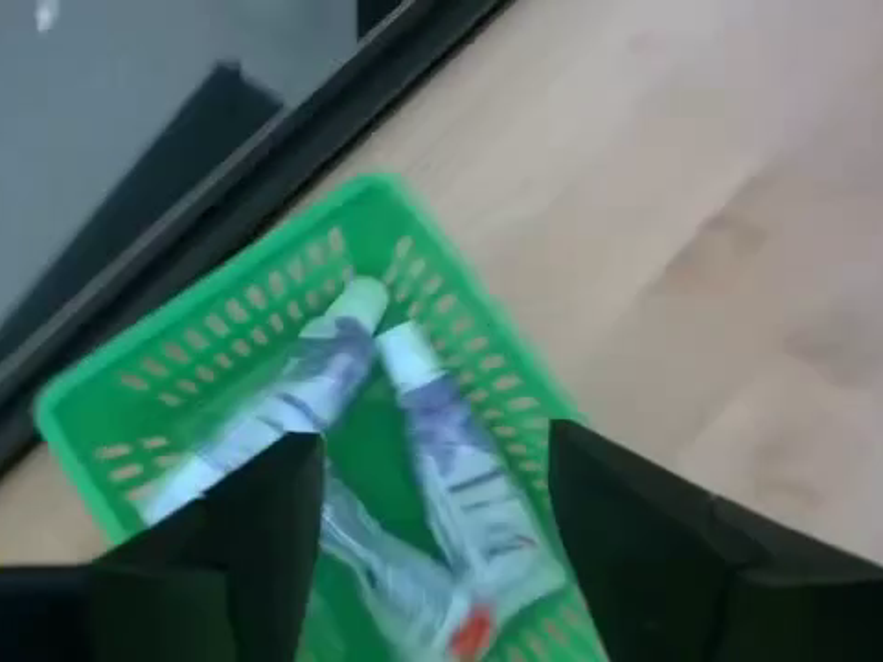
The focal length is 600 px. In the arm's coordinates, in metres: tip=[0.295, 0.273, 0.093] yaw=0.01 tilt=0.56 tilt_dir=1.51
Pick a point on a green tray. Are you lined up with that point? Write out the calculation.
Green tray: at (151, 398)
Spot straight below the gripper: (397, 452)
Offset right in the image ~ -0.072 m
Offset up in the image ~ 0.015 m
Image right, in the arm's axes = (cos(yaw), sin(yaw)) = (cos(0.01), sin(0.01)) = (1.000, 0.010)
Image up, in the arm's axes = (-sin(yaw), cos(yaw)) = (-0.010, 1.000)
Move = offset right * image right + offset up * image up = -0.072 * (1.000, 0.010) + 0.015 * (-0.010, 1.000) = (-0.072, 0.014) m
Goal = tip + move = (0.295, 0.273) + (-0.072, 0.014) = (0.223, 0.287) m
Distance to move = sqrt((-0.072)**2 + 0.014**2) = 0.073 m
Lined up (within 0.02 m)? 0.073 >= 0.02, so no
